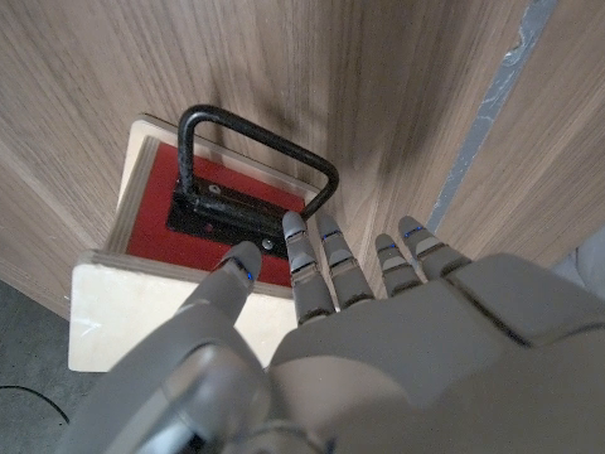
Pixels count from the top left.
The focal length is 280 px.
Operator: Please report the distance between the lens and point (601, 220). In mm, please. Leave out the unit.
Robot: 346
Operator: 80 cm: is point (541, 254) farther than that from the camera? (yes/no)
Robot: no
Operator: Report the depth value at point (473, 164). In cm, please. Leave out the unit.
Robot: 25.5
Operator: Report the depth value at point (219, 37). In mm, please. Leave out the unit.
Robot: 168
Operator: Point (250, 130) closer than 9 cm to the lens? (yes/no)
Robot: no
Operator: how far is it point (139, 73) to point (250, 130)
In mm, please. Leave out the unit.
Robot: 81
